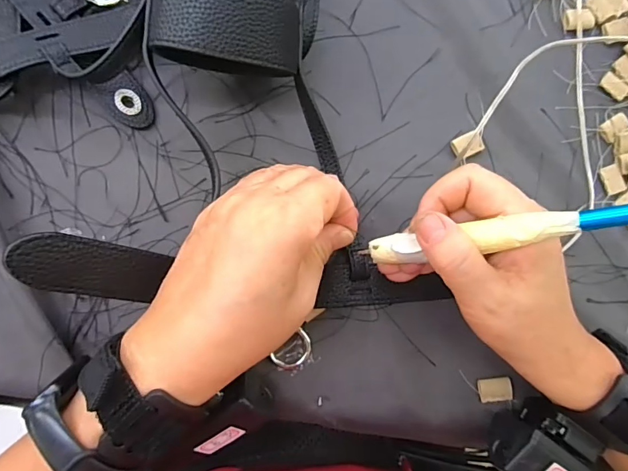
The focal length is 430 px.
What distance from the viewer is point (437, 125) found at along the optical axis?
0.295 m

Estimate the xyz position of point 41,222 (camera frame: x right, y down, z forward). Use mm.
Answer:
(-166, -8, 269)

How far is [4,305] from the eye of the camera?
25.6cm

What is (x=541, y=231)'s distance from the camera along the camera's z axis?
19.5 centimetres

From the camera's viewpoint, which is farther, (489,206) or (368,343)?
(368,343)

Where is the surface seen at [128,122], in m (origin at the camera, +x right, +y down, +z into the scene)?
(-0.117, -0.071, 0.276)

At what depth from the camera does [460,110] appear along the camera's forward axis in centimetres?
29.7

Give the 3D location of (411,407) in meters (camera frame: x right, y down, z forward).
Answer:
(0.061, 0.108, 0.270)

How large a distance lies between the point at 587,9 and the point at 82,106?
1.162 ft

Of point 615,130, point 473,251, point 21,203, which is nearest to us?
point 473,251

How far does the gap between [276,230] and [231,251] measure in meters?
0.022

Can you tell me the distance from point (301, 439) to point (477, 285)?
19.7 cm

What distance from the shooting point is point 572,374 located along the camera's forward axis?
0.223m

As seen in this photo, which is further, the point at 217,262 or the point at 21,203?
the point at 21,203

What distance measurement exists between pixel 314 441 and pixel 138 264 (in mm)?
197

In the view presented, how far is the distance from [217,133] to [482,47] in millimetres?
191

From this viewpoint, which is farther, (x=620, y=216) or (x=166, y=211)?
(x=166, y=211)

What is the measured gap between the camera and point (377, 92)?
29.6 centimetres

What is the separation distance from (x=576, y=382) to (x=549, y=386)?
13 millimetres

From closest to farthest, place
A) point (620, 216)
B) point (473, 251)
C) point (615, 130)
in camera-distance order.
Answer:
point (620, 216), point (473, 251), point (615, 130)

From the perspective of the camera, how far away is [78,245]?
0.203 metres

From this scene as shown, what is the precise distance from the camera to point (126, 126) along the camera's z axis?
278mm

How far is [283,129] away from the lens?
0.285 meters
